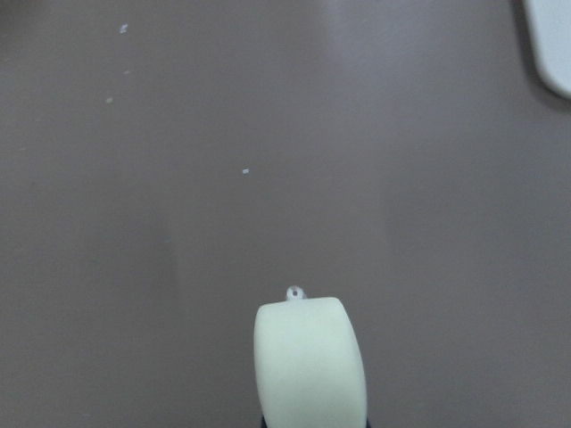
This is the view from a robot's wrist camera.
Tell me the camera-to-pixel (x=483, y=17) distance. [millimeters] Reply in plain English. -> Maybe 332 mm.
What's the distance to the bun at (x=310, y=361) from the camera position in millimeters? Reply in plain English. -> Close to 122 mm.
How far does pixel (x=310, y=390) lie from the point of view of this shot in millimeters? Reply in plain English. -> Approximately 119 mm.
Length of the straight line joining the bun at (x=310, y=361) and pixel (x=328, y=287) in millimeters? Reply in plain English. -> approx 164 mm
